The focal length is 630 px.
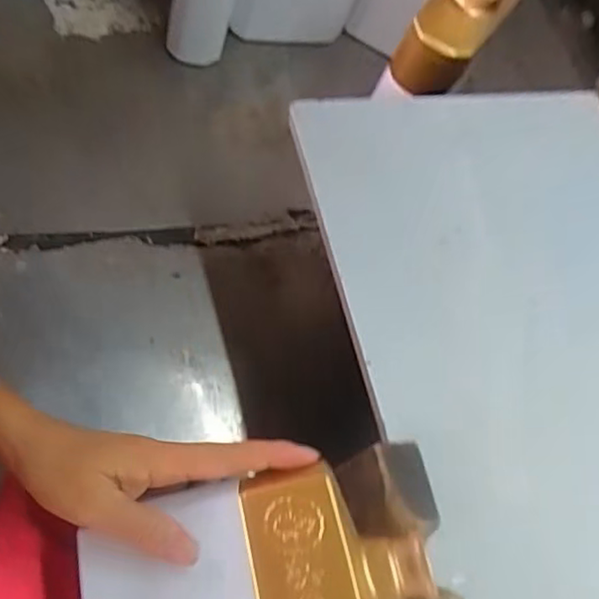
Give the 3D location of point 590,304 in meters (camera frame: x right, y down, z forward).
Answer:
(0.193, 0.010, 0.500)

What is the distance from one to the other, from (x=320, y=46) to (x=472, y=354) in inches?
13.76

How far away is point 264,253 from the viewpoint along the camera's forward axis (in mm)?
554

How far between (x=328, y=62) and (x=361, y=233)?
0.27 metres

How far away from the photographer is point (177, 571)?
0.925 feet

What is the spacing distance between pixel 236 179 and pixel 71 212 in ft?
0.48

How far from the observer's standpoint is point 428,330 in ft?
1.77

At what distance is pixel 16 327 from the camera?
1.450 ft

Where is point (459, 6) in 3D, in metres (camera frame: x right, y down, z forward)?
(0.106, -0.205, 0.544)

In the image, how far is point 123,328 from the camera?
1.531 feet

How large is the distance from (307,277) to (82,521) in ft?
1.02

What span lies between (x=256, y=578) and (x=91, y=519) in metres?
0.09

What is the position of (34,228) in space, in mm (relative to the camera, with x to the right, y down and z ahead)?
(-214, -59, 497)

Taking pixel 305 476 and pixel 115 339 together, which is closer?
pixel 305 476

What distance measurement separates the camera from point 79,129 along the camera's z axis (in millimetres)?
563

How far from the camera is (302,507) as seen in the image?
0.957 feet

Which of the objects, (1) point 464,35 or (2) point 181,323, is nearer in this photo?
(2) point 181,323

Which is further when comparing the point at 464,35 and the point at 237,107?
the point at 237,107

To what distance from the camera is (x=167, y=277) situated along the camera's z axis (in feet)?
1.68

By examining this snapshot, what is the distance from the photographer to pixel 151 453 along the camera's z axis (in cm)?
30.4

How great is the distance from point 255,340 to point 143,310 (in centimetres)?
10.6

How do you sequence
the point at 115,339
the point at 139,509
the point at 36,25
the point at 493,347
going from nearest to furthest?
the point at 139,509 < the point at 115,339 < the point at 493,347 < the point at 36,25

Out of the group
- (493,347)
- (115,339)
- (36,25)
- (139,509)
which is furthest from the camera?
(36,25)
